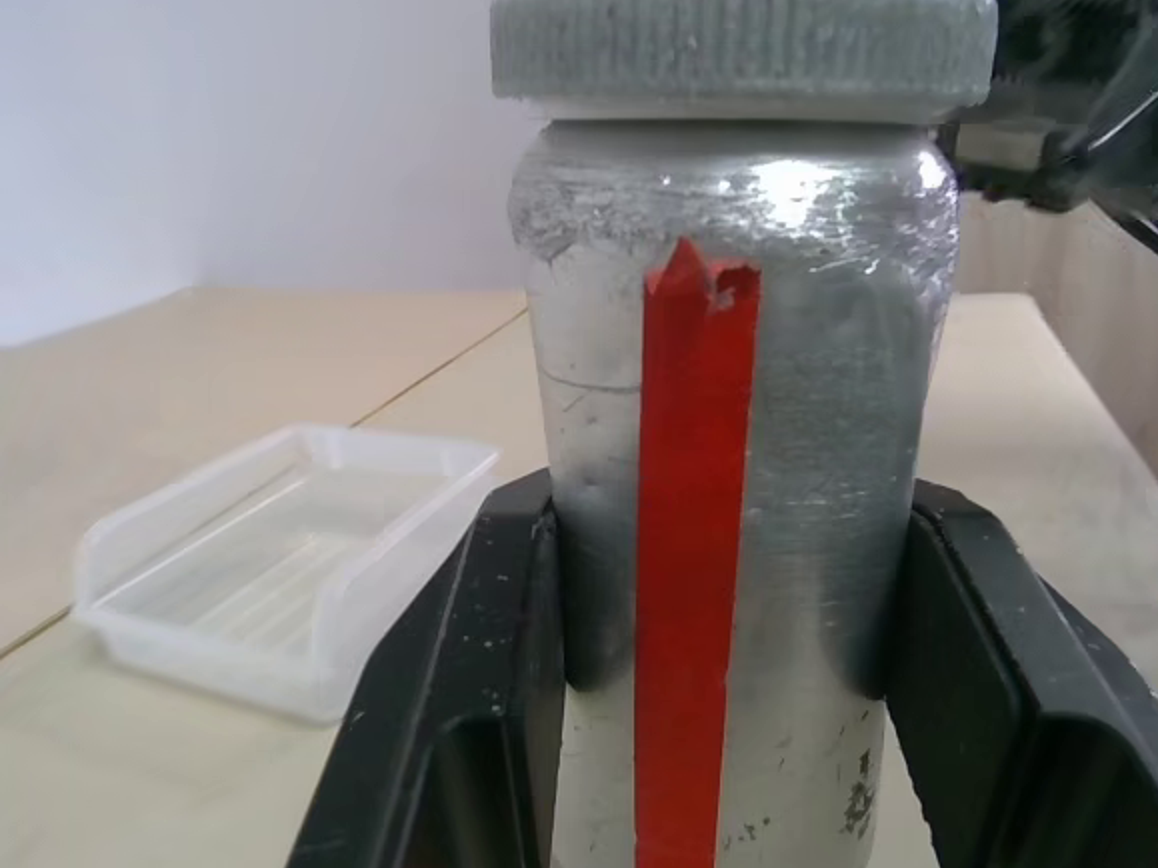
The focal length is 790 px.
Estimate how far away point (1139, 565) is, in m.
0.266
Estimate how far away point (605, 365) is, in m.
0.071
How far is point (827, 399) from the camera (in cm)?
6.8
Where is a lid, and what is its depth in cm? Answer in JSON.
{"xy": [747, 39], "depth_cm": 5.9}
